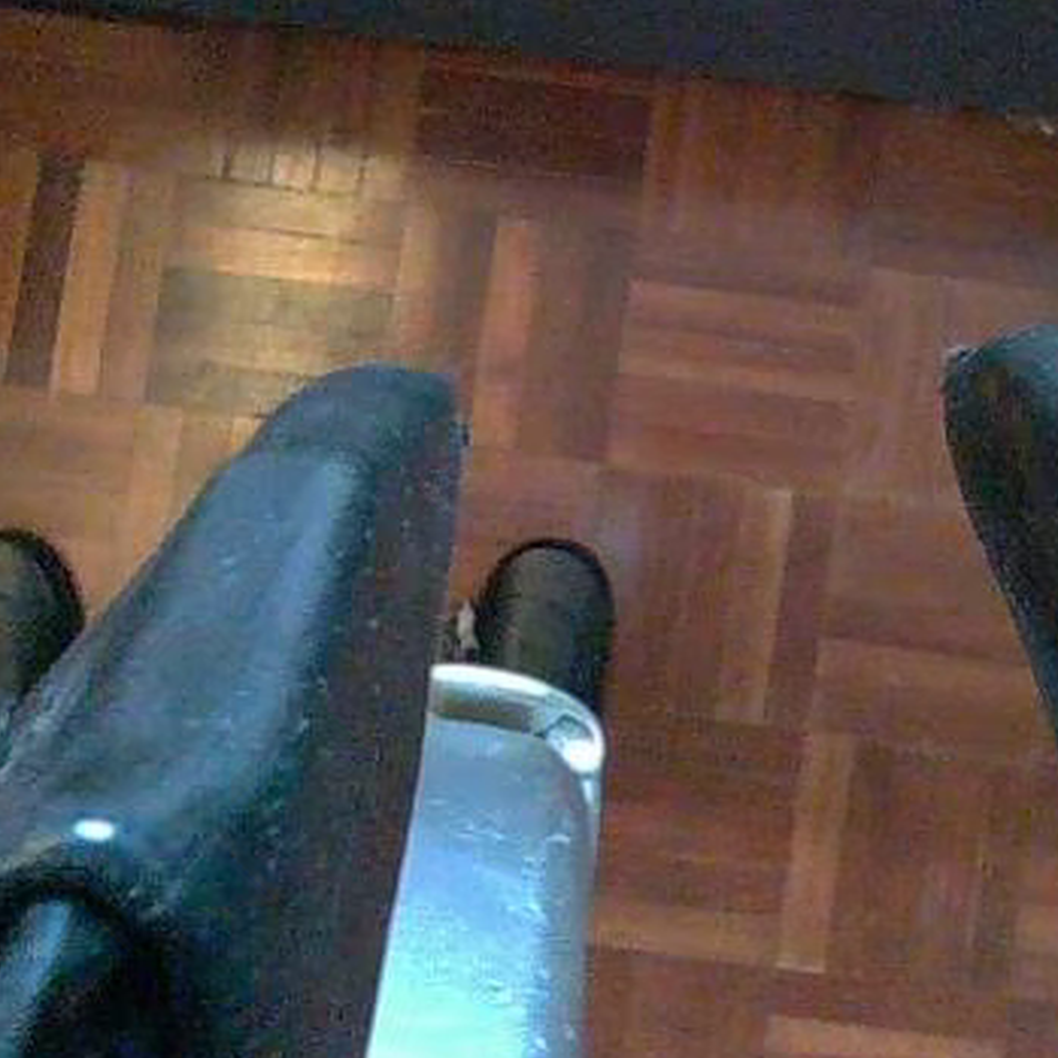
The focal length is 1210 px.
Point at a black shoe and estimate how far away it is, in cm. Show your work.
Pixel: (544, 613)
Edge pixels: (486, 584), (611, 638)
Size in pixels = sqrt((611 - 486)**2 + (638 - 584)**2) = 136 px
Actual size ~ 7.3 cm
Distance = focal length * actual size / size in pixels = 1210 * 7.3 / 136 = 64.9 cm
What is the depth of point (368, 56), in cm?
66.8
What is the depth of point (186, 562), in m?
0.065
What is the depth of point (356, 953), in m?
0.069
